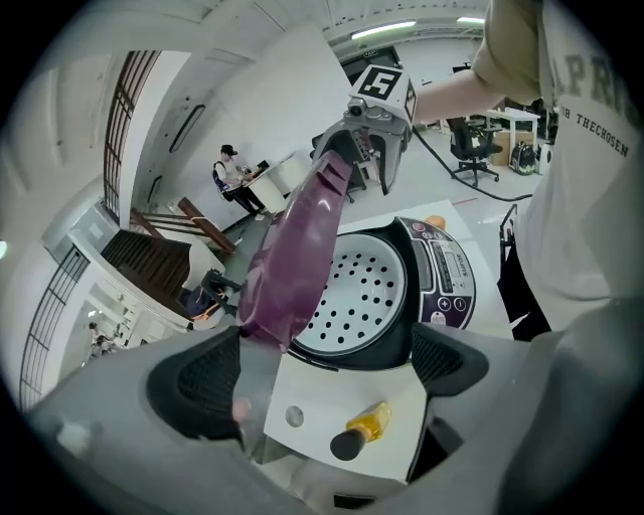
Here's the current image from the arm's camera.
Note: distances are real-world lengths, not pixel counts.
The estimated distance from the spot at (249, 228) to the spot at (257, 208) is 0.59 m.
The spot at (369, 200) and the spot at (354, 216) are 0.37 m apart.
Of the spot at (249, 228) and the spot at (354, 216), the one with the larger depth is the spot at (249, 228).
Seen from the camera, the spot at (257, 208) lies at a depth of 3.18 m.
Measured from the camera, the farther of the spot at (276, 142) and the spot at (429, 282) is the spot at (276, 142).
